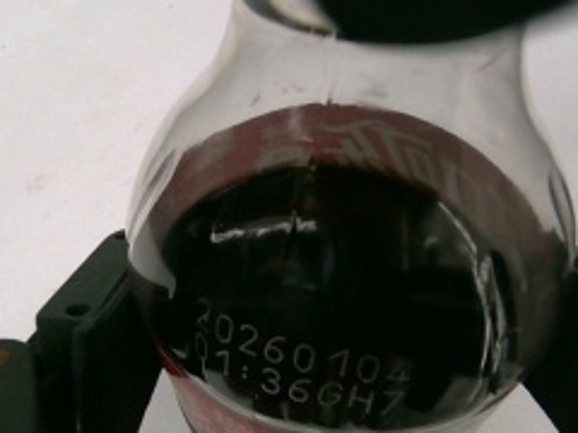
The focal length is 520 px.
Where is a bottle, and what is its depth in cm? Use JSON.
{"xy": [352, 222], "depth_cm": 6.7}
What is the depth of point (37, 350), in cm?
7.7
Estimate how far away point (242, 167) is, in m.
0.071
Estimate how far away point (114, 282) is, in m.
0.086
